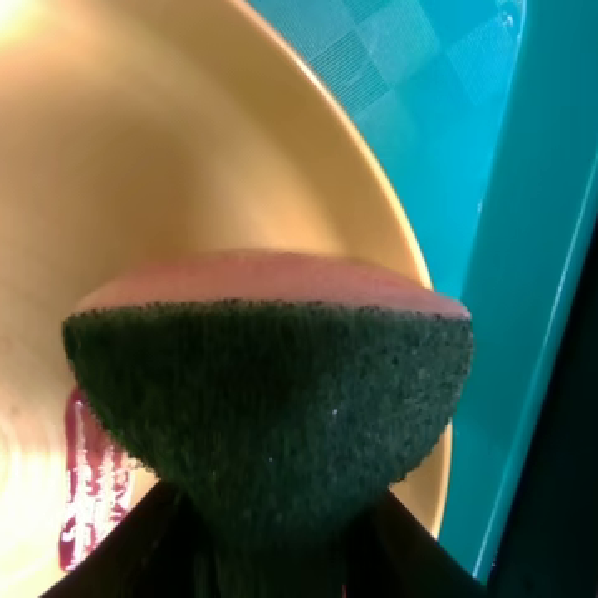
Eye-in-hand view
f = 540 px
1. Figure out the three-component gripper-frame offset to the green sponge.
Looks like 1 mm right, 35 mm up and 14 mm back.
